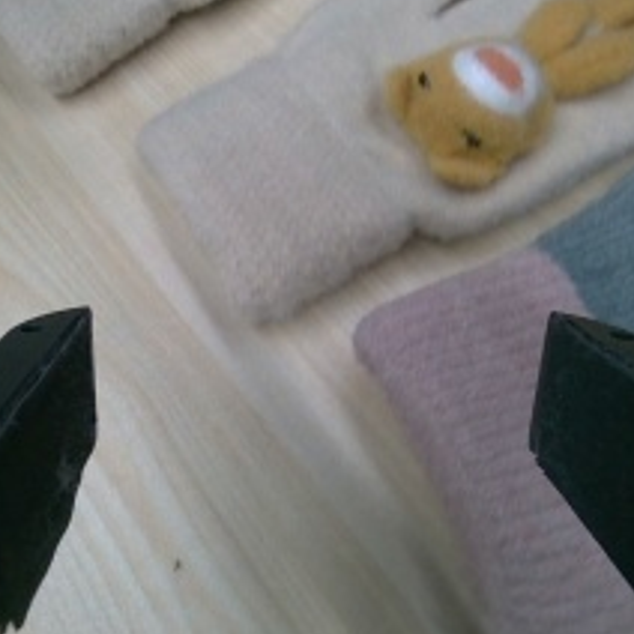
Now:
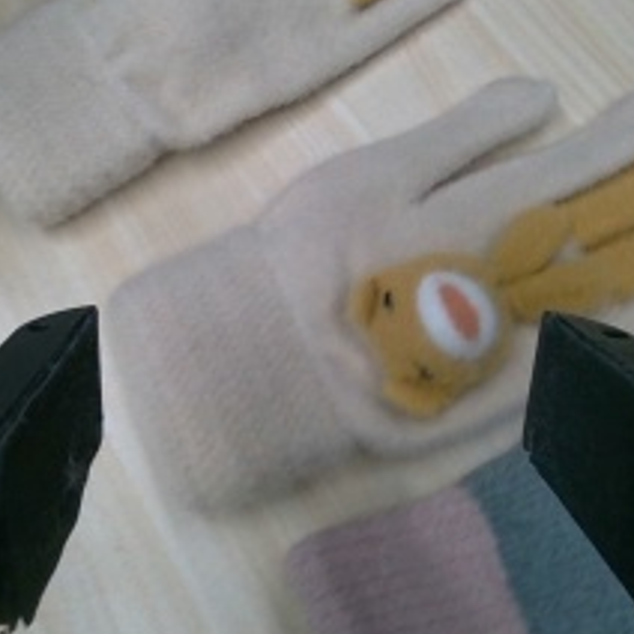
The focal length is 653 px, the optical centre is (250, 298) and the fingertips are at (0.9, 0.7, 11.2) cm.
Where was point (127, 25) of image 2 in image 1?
out of view
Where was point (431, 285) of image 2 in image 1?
[466, 51]
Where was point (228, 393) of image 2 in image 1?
[273, 188]
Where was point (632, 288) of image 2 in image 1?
out of view
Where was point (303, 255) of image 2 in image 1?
[329, 66]
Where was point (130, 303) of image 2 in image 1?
[159, 130]
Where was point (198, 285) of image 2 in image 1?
[227, 103]
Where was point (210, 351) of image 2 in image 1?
[248, 155]
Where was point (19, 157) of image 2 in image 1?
[32, 19]
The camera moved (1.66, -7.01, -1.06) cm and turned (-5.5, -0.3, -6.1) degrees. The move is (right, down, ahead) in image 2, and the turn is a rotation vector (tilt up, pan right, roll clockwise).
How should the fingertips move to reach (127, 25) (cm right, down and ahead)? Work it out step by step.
Same point in image 1: out of view, so can't triangulate
Estimated depth ≈ 21.8 cm
Right of the camera = (x − centre x) × depth ÷ focal length = (127 − 250) × 21.8 ÷ 653 = -4.1 cm
Down from the camera = (y − centre y) × depth ÷ focal length = (25 − 298) × 21.8 ÷ 653 = -9.1 cm
From the fingertips = (right, down, depth) − fingertips = (-4.1, -9.1, 21.8) − (0.9, 0.7, 11.2) = (-5.0, -9.8, 10.6) cm
Between the fingers? no
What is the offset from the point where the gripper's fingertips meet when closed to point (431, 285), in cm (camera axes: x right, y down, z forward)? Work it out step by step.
Same point in image 1: (466, 51)
Lens distortion: small
With the camera's turn undone = (466, 51) rotated by (5.5, 0.3, 6.1) degrees = (508, 2)
Shift in y = 2 − 285 = -283 px
Pixels from centre = 2 − 298 = -296 px
Depth = (focal length × move down − pixels from centre × move ahead) ÷ shift = (653 × (-7.01) − (-296) × (-1.06)) ÷ (-283) = (-4577.53 − 313.76) ÷ (-283) = -4891.29 ÷ (-283) = 17.3 cm
Right of the camera = (x − centre x) × depth ÷ focal length = (431 − 250) × 17.3 ÷ 653 = 4.8 cm
Down from the camera = (y − centre y) × depth ÷ focal length = (285 − 298) × 17.3 ÷ 653 = -0.3 cm
From the fingertips = (right, down, depth) − fingertips = (4.8, -0.3, 17.3) − (0.9, 0.7, 11.2) = (3.9, -1.0, 6.1) cm
Between the fingers? no
